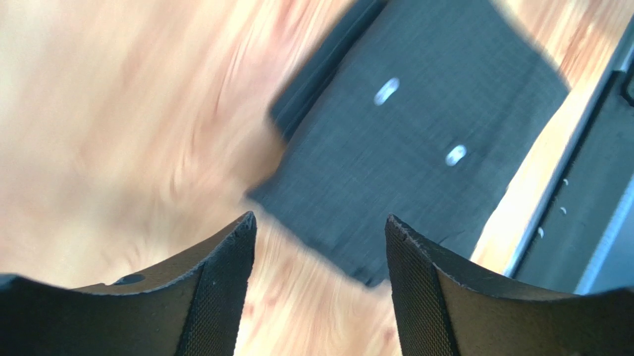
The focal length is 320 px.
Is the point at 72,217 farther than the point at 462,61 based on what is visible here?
No

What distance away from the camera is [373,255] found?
303 millimetres

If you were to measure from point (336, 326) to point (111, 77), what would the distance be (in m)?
0.30

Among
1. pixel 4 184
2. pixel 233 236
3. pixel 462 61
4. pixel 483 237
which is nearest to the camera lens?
pixel 233 236

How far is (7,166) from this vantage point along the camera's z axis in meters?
0.22

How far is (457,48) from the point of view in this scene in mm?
288

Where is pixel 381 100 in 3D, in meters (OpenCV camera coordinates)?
(0.050, -0.067, 0.267)

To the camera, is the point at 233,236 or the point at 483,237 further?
the point at 483,237

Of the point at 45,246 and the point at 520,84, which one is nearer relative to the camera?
the point at 45,246

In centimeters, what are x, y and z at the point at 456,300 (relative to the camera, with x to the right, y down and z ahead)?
(3.0, 2.6, 7.0)

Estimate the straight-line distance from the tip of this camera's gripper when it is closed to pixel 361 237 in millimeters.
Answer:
153

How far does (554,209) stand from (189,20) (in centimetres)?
46.0

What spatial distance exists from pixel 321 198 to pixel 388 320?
0.560 feet

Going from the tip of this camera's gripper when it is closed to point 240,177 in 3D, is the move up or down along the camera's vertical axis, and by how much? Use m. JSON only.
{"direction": "up", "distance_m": 0.022}

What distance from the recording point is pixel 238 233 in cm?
11.7

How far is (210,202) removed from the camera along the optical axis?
0.882 feet

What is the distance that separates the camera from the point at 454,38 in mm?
286

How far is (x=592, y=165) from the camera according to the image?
416 millimetres

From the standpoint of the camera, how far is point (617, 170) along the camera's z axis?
0.43 m

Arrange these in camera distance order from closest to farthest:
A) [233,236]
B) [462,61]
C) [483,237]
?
[233,236]
[462,61]
[483,237]

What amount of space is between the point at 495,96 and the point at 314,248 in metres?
0.22

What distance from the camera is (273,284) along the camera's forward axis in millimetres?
298

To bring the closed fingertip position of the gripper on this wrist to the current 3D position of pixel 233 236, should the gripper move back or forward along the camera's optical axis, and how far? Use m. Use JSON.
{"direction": "back", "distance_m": 0.038}

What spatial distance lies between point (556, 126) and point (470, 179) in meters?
0.19

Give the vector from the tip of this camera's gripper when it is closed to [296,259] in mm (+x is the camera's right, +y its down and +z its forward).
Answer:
(-23, 55, 153)

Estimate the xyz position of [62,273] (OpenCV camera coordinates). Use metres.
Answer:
(-0.196, 0.070, 0.241)

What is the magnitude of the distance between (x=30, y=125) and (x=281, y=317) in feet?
0.82
